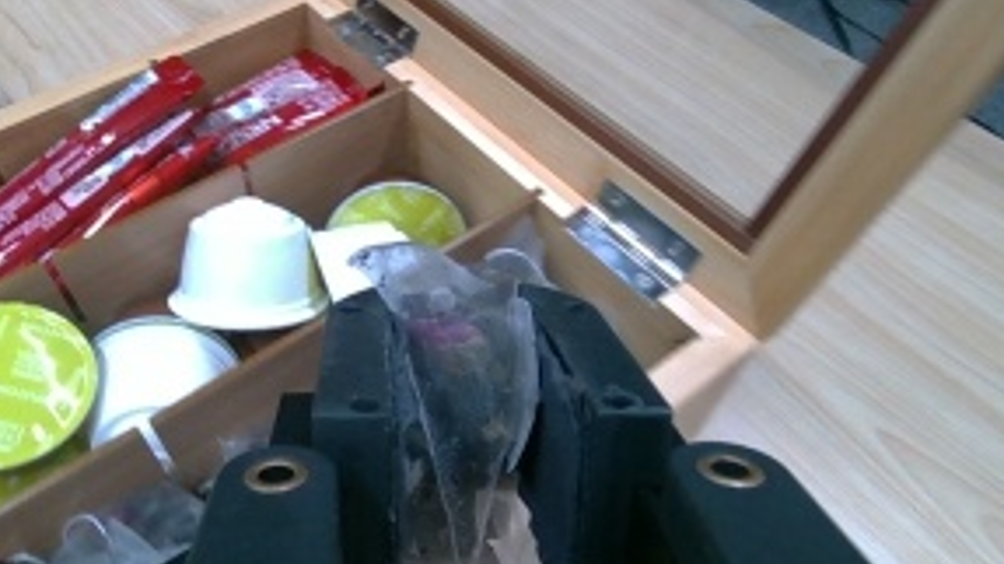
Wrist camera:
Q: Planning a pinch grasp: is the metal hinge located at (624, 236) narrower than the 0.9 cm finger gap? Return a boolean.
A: false
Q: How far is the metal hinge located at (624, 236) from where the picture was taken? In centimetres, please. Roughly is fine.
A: around 23 cm
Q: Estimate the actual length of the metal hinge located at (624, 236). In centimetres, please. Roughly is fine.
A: around 4 cm
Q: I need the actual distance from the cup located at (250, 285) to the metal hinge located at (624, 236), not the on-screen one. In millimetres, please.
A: around 116 mm
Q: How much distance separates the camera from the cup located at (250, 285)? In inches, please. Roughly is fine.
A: around 9 in
